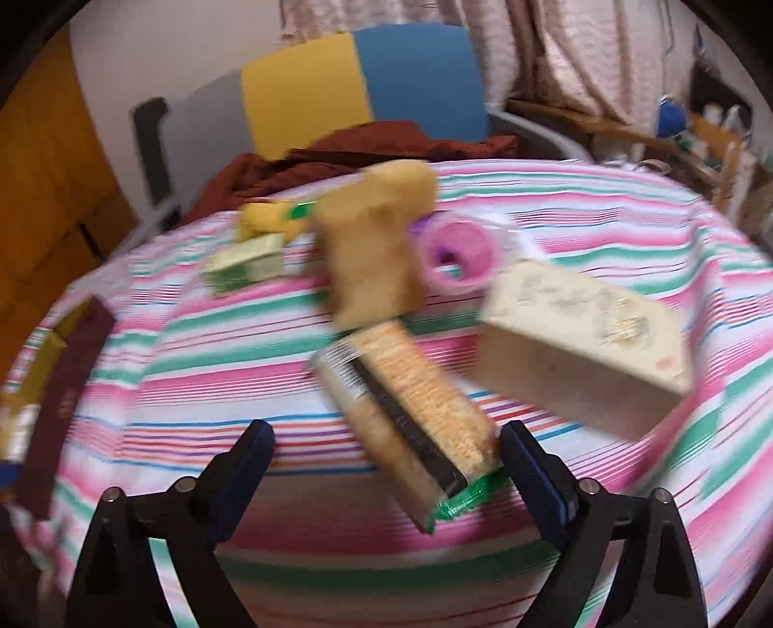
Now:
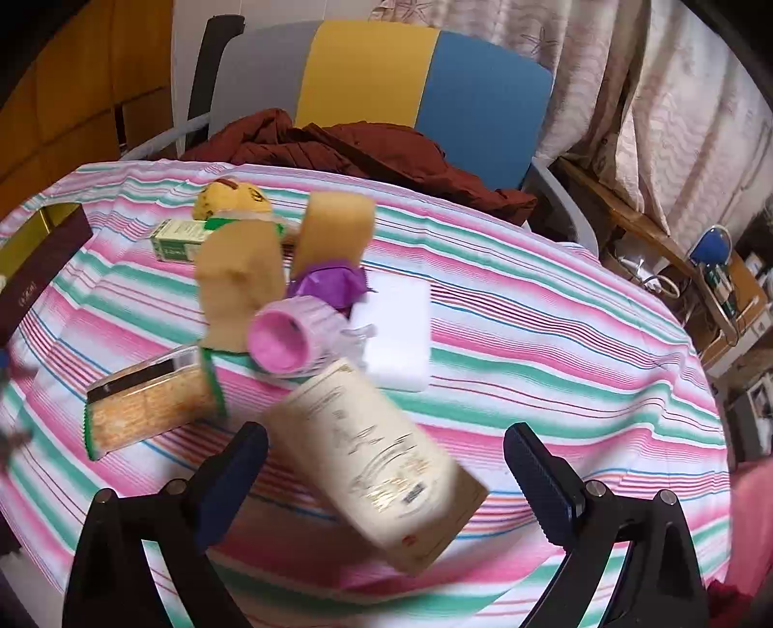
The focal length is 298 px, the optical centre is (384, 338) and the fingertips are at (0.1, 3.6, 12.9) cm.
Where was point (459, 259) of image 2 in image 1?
[501, 195]
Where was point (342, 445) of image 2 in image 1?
[569, 311]
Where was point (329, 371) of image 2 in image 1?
[510, 265]
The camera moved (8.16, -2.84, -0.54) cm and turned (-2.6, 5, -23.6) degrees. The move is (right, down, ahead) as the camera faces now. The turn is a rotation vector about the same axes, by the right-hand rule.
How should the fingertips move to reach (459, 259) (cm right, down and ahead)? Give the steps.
Match in image 1: (501, 195)
Lens distortion: too large to triangulate
Depth by eye ≈ 28.8 cm
Right of the camera ≈ 7.6 cm
Down from the camera ≈ -7.9 cm
Offset = (right, down, depth) − fingertips = (7.6, -7.9, 28.8) − (0.1, 3.6, 12.9) = (7.5, -11.5, 15.9) cm
Between the fingers? no
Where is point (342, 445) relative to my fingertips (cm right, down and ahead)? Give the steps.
Match in image 1: (569, 311)
Lens distortion: too large to triangulate
Depth by eye ≈ 11.5 cm
Right of the camera ≈ -1.7 cm
Down from the camera ≈ 4.4 cm
Offset = (right, down, depth) − fingertips = (-1.7, 4.4, 11.5) − (0.1, 3.6, 12.9) = (-1.8, 0.8, -1.4) cm
Between the fingers? yes
